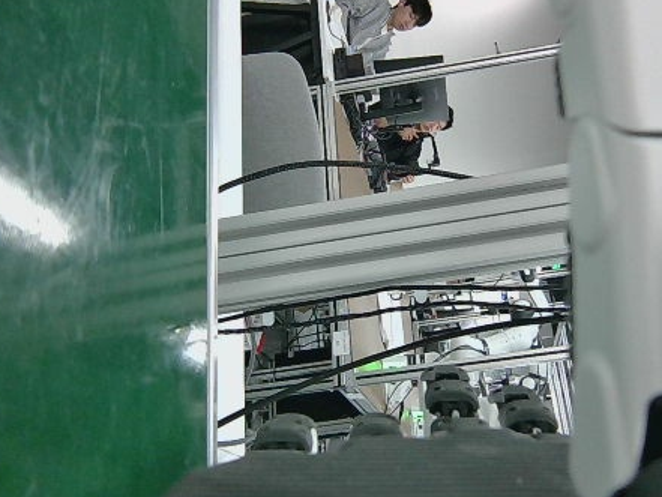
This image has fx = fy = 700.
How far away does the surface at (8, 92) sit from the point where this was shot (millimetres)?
The surface at (8, 92) sits about 189 mm away.
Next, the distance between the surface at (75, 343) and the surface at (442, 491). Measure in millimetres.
Estimated: 141 mm.
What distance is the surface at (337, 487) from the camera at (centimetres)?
Looks like 9.7 cm.
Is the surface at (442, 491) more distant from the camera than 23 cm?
No
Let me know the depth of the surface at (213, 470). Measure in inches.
Depth: 4.2 in.
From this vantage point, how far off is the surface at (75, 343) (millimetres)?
Maybe 204 mm.
